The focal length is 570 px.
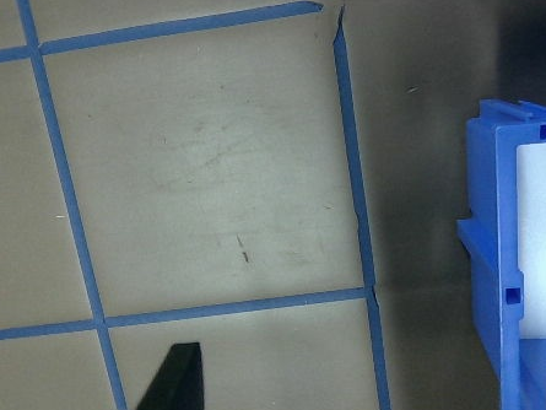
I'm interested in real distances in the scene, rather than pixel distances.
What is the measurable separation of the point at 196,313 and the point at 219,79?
20.5 cm

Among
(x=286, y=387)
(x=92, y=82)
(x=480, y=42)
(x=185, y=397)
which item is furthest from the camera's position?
(x=286, y=387)

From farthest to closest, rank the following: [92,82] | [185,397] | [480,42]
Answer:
[92,82], [480,42], [185,397]

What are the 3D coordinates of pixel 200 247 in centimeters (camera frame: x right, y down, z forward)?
(-6.1, 3.6, 49.4)

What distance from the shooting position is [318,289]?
491mm

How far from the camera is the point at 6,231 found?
20.22 inches

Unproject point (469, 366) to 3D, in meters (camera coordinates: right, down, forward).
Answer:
(0.172, 0.141, 0.492)

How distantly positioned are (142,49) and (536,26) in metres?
0.307

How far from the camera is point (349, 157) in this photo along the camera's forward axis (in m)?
0.456

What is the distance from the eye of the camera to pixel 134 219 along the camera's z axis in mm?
495

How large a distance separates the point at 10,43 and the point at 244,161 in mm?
210

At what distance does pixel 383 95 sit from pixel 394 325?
0.653 feet

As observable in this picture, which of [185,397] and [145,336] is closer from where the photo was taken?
[185,397]

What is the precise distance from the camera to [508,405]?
1.138 ft

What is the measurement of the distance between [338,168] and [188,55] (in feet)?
0.491

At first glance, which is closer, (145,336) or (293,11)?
(293,11)

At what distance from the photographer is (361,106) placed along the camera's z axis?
1.456 feet

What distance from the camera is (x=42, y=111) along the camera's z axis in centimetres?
48.0

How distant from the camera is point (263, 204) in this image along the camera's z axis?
0.477m

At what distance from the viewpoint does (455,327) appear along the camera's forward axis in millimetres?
484

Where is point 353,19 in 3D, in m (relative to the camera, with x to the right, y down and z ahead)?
(0.062, -0.143, 0.427)

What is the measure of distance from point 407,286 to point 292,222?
112 millimetres

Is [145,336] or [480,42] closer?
[480,42]
